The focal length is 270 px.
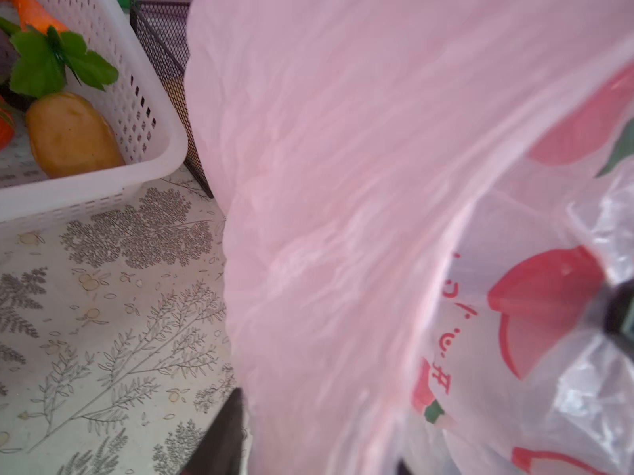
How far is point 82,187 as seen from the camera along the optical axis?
0.155m

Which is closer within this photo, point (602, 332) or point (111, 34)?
point (602, 332)

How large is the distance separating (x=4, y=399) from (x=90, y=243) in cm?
12.2

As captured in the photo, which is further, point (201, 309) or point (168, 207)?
point (168, 207)

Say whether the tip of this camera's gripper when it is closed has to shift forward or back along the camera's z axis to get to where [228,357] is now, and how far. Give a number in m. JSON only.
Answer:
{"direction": "forward", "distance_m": 0.165}

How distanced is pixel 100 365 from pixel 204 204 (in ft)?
0.587

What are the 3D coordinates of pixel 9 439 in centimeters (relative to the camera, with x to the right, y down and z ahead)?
(-21.2, 13.0, 15.8)

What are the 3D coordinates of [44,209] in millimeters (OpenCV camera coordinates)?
(-158, -15, 142)

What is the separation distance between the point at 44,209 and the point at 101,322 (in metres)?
0.113

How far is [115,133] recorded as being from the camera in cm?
24.3

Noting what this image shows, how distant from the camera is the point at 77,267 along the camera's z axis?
0.217 m

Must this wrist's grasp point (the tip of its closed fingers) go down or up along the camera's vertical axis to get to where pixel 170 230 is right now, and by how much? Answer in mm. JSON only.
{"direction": "up", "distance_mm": 62}

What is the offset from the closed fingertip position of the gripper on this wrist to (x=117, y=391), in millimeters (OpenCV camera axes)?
(-155, 63, 108)

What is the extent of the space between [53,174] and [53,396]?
163 mm

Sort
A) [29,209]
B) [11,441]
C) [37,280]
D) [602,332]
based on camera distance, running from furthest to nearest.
[37,280] → [11,441] → [29,209] → [602,332]

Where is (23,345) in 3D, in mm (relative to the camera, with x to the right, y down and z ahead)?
(-224, 77, 180)

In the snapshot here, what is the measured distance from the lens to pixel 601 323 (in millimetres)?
93

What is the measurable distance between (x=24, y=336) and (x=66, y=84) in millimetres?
209

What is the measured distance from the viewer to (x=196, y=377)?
23.4cm

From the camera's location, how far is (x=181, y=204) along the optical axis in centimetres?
29.3

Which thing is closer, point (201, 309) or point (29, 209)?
point (29, 209)

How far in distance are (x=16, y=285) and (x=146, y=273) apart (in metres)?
0.091

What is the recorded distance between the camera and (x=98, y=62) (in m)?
0.218

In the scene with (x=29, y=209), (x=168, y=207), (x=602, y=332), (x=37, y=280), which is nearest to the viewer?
(x=602, y=332)

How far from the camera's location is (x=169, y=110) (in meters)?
0.210

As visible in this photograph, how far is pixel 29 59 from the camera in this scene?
0.653 feet

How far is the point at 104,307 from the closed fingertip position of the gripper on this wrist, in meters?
0.218
